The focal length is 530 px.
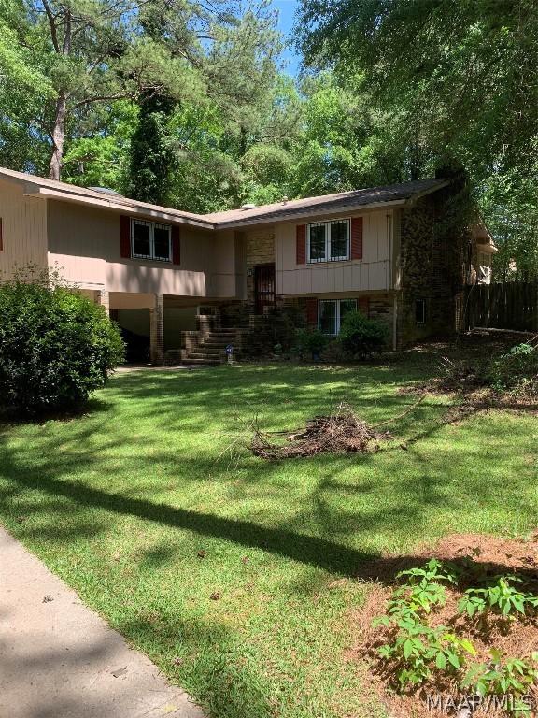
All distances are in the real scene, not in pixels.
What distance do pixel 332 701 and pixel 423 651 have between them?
1.42 ft

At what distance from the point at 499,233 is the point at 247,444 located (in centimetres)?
2185

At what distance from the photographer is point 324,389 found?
963cm

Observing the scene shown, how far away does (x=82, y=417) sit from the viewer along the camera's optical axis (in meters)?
7.96

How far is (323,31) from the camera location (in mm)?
11859

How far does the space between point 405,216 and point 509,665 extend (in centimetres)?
1548

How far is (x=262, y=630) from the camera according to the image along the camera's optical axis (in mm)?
2635

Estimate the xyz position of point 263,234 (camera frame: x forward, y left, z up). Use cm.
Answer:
(1917, 18, 448)

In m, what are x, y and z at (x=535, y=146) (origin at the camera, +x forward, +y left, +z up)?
(11.95, -5.97, 4.76)

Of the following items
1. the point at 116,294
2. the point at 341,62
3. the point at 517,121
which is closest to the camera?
the point at 517,121

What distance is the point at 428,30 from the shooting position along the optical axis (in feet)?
37.4

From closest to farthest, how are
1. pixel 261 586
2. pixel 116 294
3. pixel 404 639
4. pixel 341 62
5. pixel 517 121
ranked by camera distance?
pixel 404 639 → pixel 261 586 → pixel 517 121 → pixel 341 62 → pixel 116 294

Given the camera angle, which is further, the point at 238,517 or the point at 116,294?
the point at 116,294

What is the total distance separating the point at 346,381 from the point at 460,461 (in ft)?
17.0

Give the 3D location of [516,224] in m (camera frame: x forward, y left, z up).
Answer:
(22.62, -10.51, 5.68)

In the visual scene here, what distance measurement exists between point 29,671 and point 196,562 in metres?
1.14

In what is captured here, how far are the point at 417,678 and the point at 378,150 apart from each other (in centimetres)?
2870

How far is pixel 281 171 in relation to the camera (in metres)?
32.1

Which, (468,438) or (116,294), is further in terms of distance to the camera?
(116,294)

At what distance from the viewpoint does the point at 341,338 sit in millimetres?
14062

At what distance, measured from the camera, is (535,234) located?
19969mm

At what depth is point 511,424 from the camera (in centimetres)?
661

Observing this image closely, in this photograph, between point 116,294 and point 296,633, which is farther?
point 116,294
